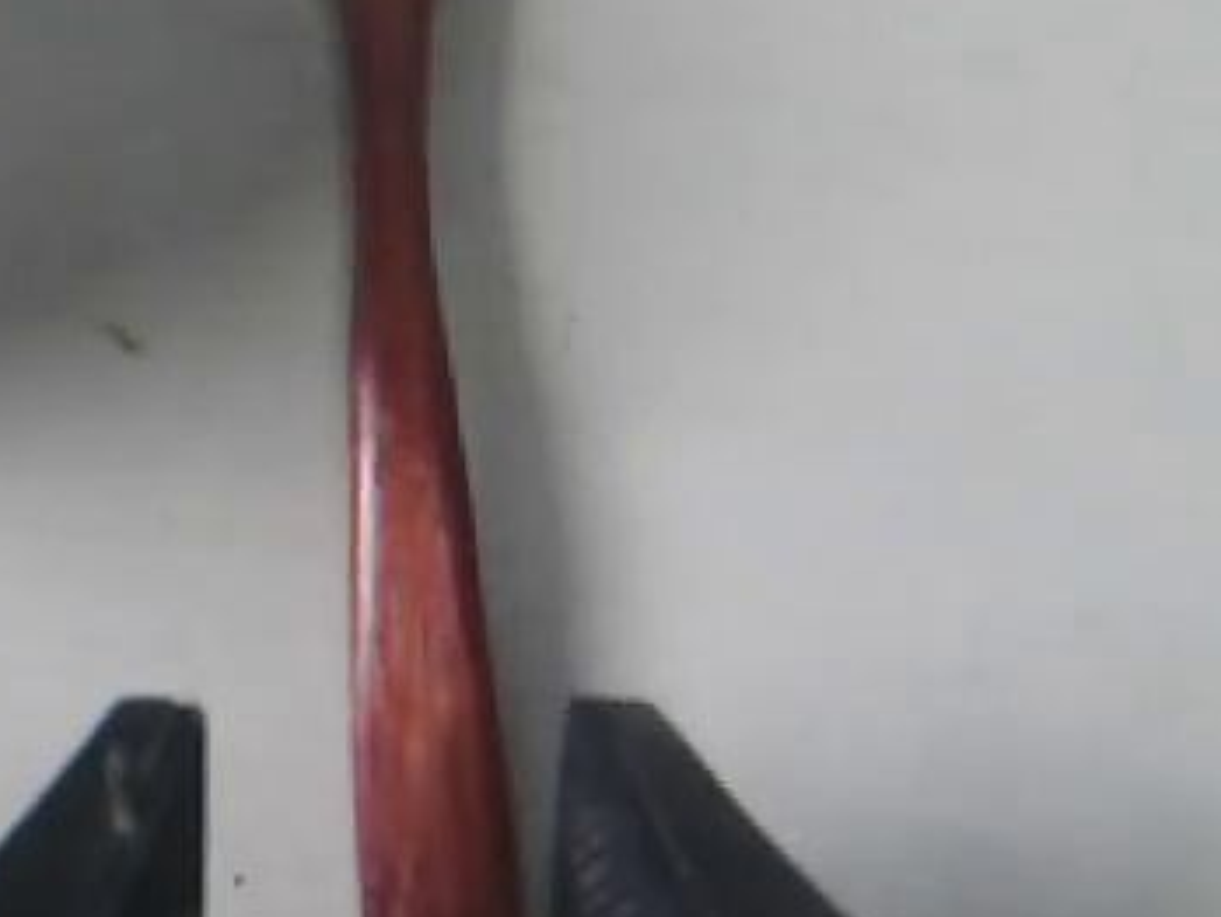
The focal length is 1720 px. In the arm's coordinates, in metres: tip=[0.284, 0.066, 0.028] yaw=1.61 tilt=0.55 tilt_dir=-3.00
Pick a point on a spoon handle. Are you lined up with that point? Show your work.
Spoon handle: at (439, 852)
Spot straight below the gripper: (406, 792)
Error right in the picture ≈ 0.003 m
Error up in the picture ≈ -0.005 m
Picture right, in the arm's axes = (cos(yaw), sin(yaw)) = (cos(1.61), sin(1.61)) = (-0.039, 0.999)
Picture up, in the arm's axes = (-sin(yaw), cos(yaw)) = (-0.999, -0.039)
Move = error right × picture right + error up × picture up = 0.003 × (-0.039, 0.999) + (-0.005) × (-0.999, -0.039) = (0.005, 0.003) m
Goal = tip + move = (0.284, 0.066) + (0.005, 0.003) = (0.289, 0.069) m
Distance to move = √(0.005² + 0.003²) = 0.006 m
Lined up (within 0.02 m)? 0.006 < 0.02, so yes
